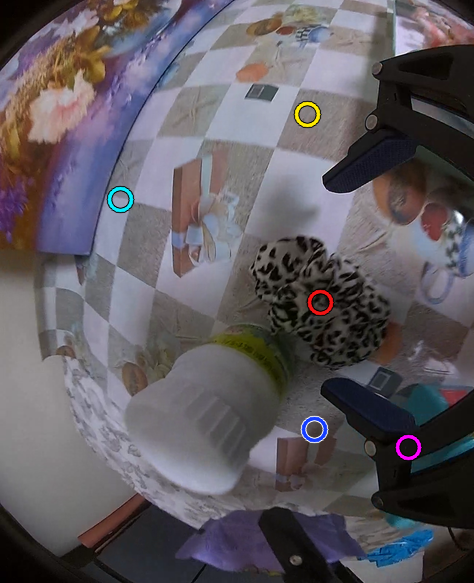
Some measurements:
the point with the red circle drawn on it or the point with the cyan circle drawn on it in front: The point with the red circle drawn on it
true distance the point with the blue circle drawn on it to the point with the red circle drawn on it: 11.5 cm
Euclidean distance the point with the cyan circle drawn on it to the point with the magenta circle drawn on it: 26.9 cm
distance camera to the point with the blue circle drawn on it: 14.6 cm
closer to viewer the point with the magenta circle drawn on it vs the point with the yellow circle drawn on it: The point with the magenta circle drawn on it
